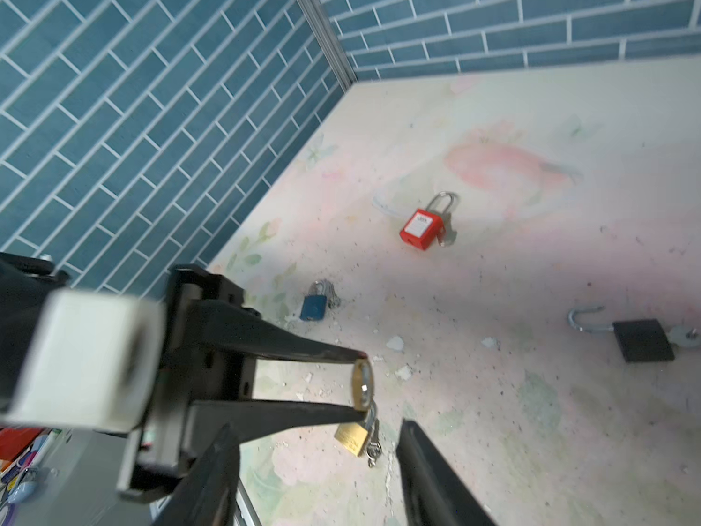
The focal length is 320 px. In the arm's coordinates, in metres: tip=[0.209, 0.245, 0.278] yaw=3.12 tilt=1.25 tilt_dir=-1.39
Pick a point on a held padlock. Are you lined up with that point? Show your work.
Held padlock: at (362, 384)
Where the gripper would land if lowered vertically: (480, 514)
Offset right in the picture ≈ -0.001 m
Offset up in the picture ≈ 0.030 m
Picture right, in the arm's axes = (cos(yaw), sin(yaw)) = (cos(3.12), sin(3.12)) = (-1.000, 0.022)
Picture up, in the arm's axes = (-sin(yaw), cos(yaw)) = (-0.022, -1.000)
Move = offset right · picture right + offset up · picture up = -0.001 · (-1.000, 0.022) + 0.030 · (-0.022, -1.000) = (0.000, -0.030) m
New position = tip + move = (0.209, 0.245) + (0.000, -0.030) = (0.209, 0.215) m
Distance to move = √(0.000² + (-0.030)²) = 0.030 m
Lined up (within 0.02 m)? 0.030 ≥ 0.02, so no
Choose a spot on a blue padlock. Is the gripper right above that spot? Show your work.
Blue padlock: at (313, 304)
Where the gripper would land if lowered vertically: (480, 514)
Offset right in the picture ≈ -0.150 m
Offset up in the picture ≈ 0.241 m
Picture right, in the arm's axes = (cos(yaw), sin(yaw)) = (cos(3.12), sin(3.12)) = (-1.000, 0.022)
Picture up, in the arm's axes = (-sin(yaw), cos(yaw)) = (-0.022, -1.000)
Move = offset right · picture right + offset up · picture up = -0.150 · (-1.000, 0.022) + 0.241 · (-0.022, -1.000) = (0.145, -0.244) m
New position = tip + move = (0.209, 0.245) + (0.145, -0.244) = (0.354, 0.001) m
Distance to move = √(0.145² + (-0.244)²) = 0.284 m
Lined up (within 0.02 m)? 0.284 ≥ 0.02, so no
